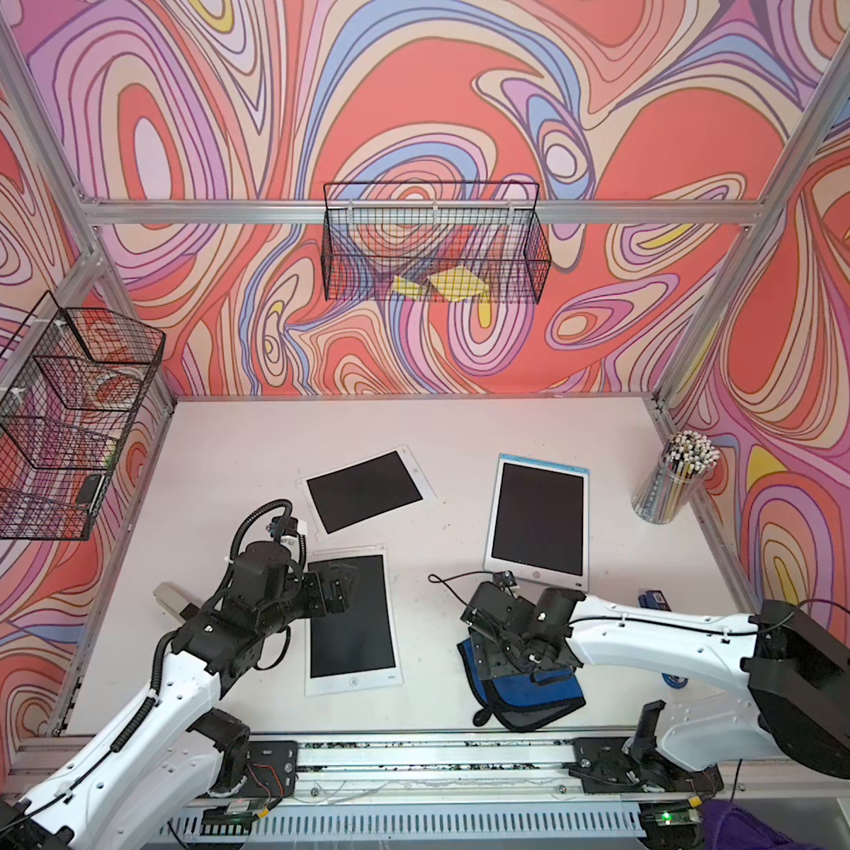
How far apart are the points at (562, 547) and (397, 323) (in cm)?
57.1
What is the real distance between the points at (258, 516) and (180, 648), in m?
0.162
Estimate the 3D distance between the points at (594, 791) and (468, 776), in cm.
17.8
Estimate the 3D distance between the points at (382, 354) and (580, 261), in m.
0.451
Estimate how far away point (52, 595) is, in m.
0.858
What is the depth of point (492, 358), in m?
1.193
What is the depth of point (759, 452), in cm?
94.5
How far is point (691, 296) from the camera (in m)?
1.071
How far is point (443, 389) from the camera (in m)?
1.262
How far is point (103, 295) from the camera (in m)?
1.005
